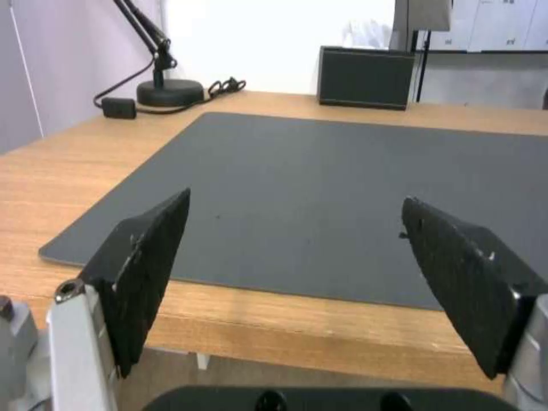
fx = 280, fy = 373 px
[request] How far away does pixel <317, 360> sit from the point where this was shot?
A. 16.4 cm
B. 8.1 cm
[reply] A. 16.4 cm
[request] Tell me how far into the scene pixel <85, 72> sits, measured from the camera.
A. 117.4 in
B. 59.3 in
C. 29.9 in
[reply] C. 29.9 in
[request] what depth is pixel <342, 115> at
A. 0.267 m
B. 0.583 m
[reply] B. 0.583 m
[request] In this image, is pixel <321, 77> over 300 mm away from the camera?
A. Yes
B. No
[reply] A. Yes
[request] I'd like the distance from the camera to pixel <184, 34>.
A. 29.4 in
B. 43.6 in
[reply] A. 29.4 in
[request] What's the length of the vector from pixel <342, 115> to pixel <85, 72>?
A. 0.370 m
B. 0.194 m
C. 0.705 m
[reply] C. 0.705 m
